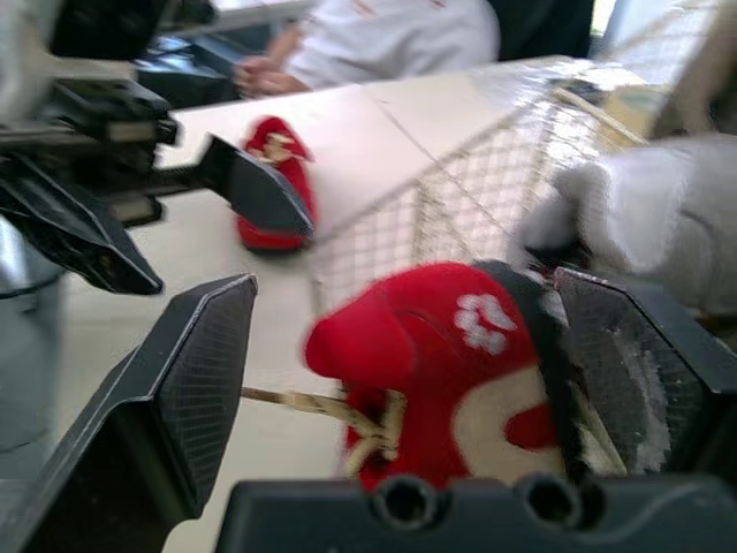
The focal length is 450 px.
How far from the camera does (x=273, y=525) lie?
1.83 inches

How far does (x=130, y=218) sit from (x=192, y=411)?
16.4 centimetres

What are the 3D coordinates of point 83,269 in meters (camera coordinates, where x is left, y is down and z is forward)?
(0.099, -0.002, 0.153)

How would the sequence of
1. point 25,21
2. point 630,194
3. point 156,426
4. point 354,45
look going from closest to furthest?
point 156,426, point 630,194, point 25,21, point 354,45

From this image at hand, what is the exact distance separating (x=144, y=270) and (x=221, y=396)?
0.083 m

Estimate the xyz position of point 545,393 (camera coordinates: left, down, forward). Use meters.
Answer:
(-0.047, 0.032, 0.120)

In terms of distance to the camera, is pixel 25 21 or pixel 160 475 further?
pixel 25 21

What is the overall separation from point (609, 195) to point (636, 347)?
0.057 meters

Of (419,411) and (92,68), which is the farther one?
(92,68)

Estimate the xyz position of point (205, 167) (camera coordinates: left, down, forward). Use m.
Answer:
(0.083, -0.054, 0.224)

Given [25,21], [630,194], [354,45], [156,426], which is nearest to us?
[156,426]

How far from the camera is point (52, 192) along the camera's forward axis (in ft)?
0.498

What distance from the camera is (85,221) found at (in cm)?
14.9

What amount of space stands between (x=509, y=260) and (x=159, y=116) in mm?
162

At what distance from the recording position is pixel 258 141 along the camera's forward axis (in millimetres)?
441

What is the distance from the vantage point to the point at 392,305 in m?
0.129

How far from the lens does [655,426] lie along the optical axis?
67 mm

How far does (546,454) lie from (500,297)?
43 mm

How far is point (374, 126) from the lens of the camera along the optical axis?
0.572 m

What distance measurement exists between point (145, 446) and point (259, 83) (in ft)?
2.733

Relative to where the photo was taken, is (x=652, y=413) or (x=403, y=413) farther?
(x=403, y=413)

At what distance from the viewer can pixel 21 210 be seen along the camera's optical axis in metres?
0.147

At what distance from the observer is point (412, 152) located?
0.520 meters
